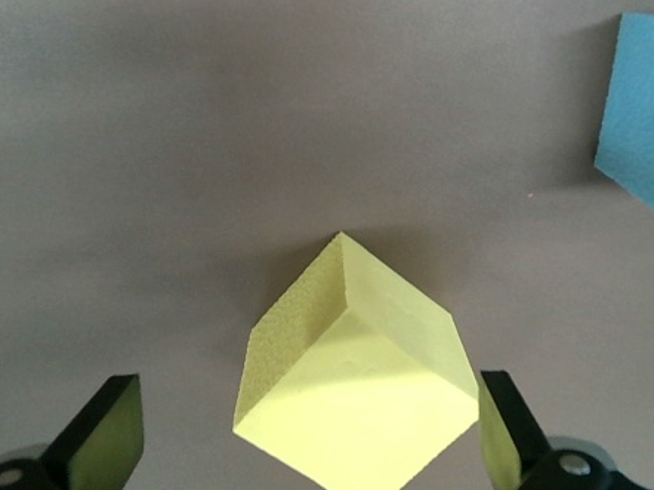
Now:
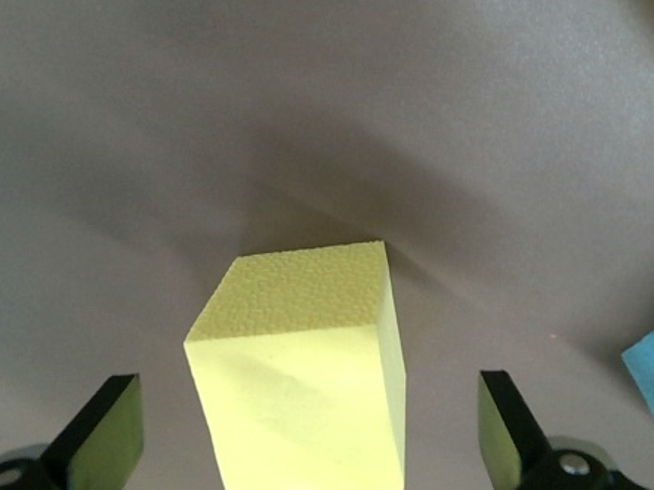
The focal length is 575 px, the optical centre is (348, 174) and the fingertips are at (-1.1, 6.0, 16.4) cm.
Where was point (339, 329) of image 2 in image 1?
[326, 332]
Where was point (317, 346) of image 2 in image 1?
[325, 356]
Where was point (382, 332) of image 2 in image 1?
[376, 304]
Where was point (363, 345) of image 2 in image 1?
[353, 329]
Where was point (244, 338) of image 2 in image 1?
[269, 393]
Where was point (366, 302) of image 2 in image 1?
[339, 294]
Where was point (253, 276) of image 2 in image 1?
[264, 336]
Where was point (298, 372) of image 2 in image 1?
[329, 385]
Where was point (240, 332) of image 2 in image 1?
[265, 390]
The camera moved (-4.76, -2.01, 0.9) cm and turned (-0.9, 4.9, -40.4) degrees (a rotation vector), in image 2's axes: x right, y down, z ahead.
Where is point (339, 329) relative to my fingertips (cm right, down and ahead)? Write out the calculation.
Match in image 1: (326, 332)
Lens distortion: small
Without the rotation = (326, 332) rotated by (0.9, -4.9, 40.4) degrees = (185, 256)
Parallax in x = 185 - 339 = -154 px
Pixels from centre = 185 - 348 = -163 px
Depth = (focal length * move right - pixels from centre * move ahead) / parallax = (575 * (-4.76) - (-163) * 0.9) / (-154) = (-2737 - (-146.7)) / (-154) = -2590.3 / (-154) = 16.8 cm
Right of the camera = (x - centre x) * depth / focal length = (339 - 348) * 16.8 / 575 = -0.3 cm
Down from the camera = (y - centre y) * depth / focal length = (329 - 174) * 16.8 / 575 = 4.5 cm
Offset = (right, down, depth) - fingertips = (-0.3, 4.5, 16.8) - (-1.1, 6.0, 16.4) = (0.8, -1.5, 0.4) cm
Between the fingers? maybe
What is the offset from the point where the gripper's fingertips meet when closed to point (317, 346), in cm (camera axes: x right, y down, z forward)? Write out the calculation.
Match in image 1: (325, 356)
Lens distortion: small
Without the rotation = (325, 356) rotated by (0.9, -4.9, 40.4) degrees = (168, 274)
Parallax in x = 168 - 317 = -149 px
Pixels from centre = 168 - 348 = -180 px
Depth = (focal length * move right - pixels from centre * move ahead) / parallax = (575 * (-4.76) - (-180) * 0.9) / (-149) = (-2737 - (-162)) / (-149) = -2575 / (-149) = 17.3 cm
Right of the camera = (x - centre x) * depth / focal length = (317 - 348) * 17.3 / 575 = -0.9 cm
Down from the camera = (y - centre y) * depth / focal length = (346 - 174) * 17.3 / 575 = 5.2 cm
Offset = (right, down, depth) - fingertips = (-0.9, 5.2, 17.3) - (-1.1, 6.0, 16.4) = (0.2, -0.8, 0.9) cm
Between the fingers? maybe
